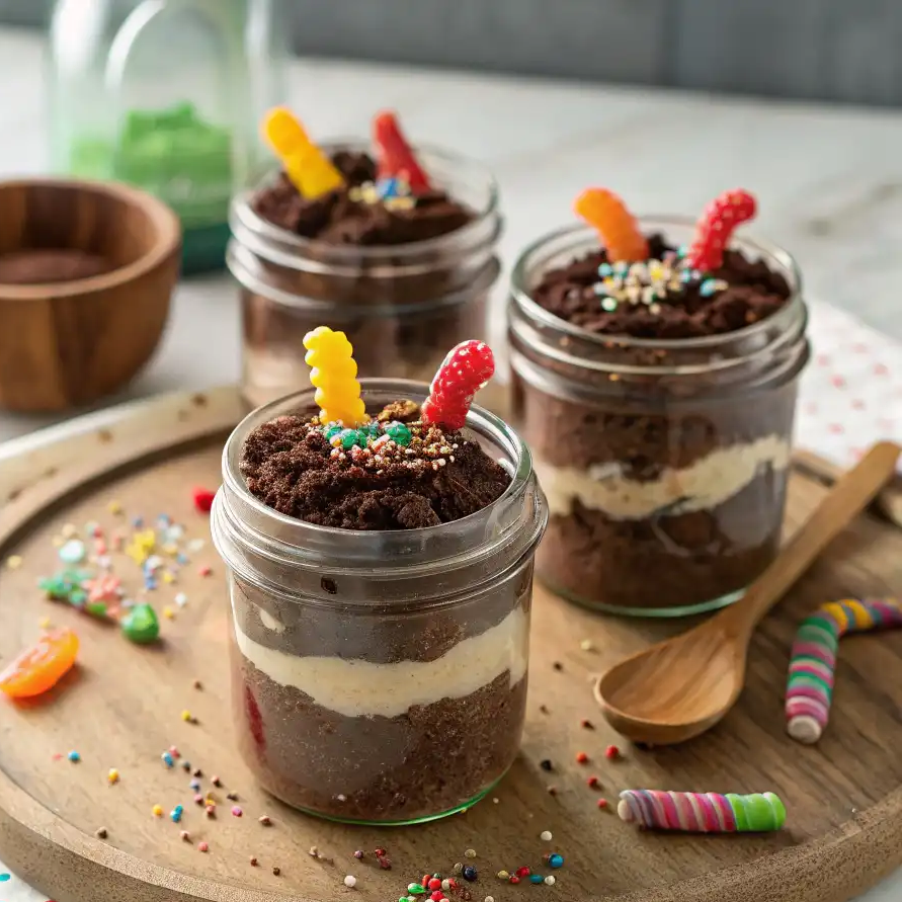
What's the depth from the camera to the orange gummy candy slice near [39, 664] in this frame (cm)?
Approximately 61.5 centimeters.

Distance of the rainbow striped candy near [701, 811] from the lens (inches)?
Approximately 22.3 inches.

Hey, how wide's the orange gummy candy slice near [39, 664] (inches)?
Approximately 0.4 inches.

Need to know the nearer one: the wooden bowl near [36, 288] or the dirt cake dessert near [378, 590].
The dirt cake dessert.

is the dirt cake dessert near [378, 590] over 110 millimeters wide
No.

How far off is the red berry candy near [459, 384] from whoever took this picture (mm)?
Approximately 559 millimeters.

